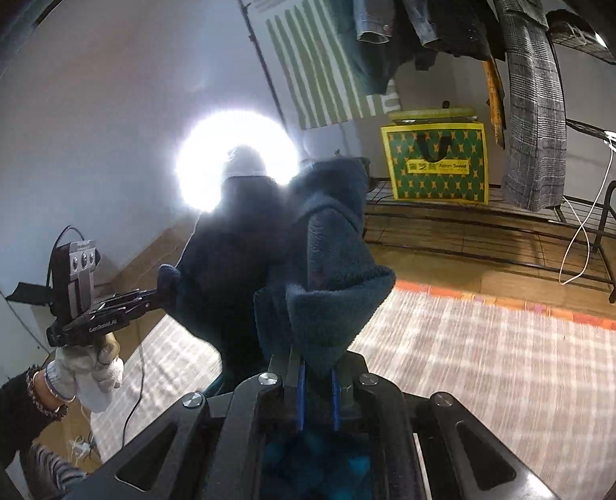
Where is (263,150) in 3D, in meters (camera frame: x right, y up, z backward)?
(-0.109, 0.244, -0.563)

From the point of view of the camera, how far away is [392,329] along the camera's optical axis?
33.8 cm

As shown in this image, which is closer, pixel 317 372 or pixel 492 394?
pixel 317 372

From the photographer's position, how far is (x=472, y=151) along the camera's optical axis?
572 millimetres

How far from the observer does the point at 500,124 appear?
46.8cm

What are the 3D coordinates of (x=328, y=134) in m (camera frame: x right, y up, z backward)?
(0.084, 0.477, -0.934)

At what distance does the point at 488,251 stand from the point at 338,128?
30.96 inches

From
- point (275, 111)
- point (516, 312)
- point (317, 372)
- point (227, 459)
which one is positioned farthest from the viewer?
point (275, 111)

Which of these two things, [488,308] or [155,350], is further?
[155,350]

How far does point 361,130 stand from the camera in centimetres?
85.1

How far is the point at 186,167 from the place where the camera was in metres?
0.540

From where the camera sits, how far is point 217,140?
1.752 ft

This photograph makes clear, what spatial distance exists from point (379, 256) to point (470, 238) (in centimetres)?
42.5

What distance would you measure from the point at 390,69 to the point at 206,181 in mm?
549

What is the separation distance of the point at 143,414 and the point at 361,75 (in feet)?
2.965

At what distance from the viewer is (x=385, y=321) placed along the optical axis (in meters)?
0.352

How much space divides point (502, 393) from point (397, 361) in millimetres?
156

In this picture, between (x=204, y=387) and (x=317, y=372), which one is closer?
(x=317, y=372)

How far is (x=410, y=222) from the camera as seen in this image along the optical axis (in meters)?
1.104

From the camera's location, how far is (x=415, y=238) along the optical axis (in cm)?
101.3

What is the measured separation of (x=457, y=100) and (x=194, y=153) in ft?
2.839

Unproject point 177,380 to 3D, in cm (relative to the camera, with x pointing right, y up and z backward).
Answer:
(-25.3, -24.5, -37.8)

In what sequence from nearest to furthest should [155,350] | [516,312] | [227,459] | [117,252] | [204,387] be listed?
1. [227,459]
2. [516,312]
3. [204,387]
4. [155,350]
5. [117,252]
